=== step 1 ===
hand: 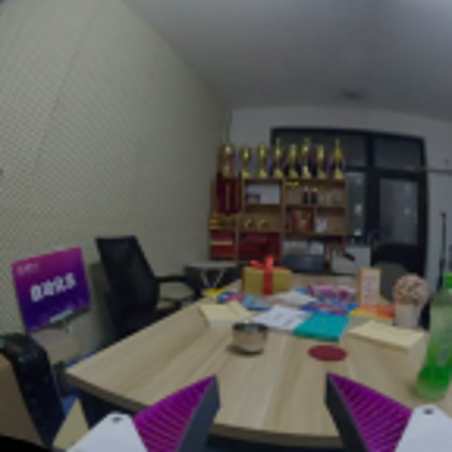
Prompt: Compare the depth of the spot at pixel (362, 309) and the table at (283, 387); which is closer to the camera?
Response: That would be the table at (283, 387).

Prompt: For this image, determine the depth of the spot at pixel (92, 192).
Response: 5.9 ft or so.

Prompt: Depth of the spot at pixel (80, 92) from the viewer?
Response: It's 5.0 ft away.

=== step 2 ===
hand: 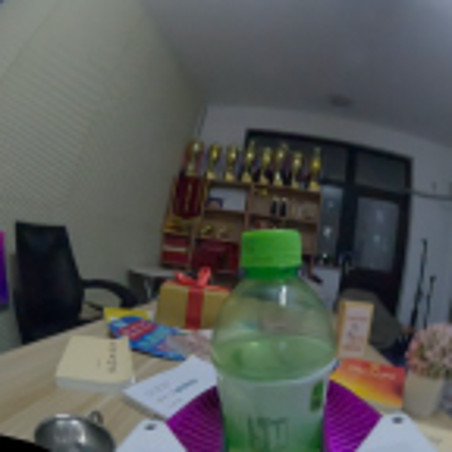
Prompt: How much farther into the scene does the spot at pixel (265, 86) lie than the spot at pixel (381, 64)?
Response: By about 3.4 ft.

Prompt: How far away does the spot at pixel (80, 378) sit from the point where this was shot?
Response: Depth: 1.0 ft.

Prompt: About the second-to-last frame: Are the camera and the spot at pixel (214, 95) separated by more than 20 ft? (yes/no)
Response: No.

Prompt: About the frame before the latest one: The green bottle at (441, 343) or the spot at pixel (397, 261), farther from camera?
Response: The spot at pixel (397, 261) is more distant.

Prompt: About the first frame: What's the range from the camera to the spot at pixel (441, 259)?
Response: Depth: 9.9 ft.

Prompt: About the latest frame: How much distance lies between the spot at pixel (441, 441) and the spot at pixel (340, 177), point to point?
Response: Close to 11.6 ft.

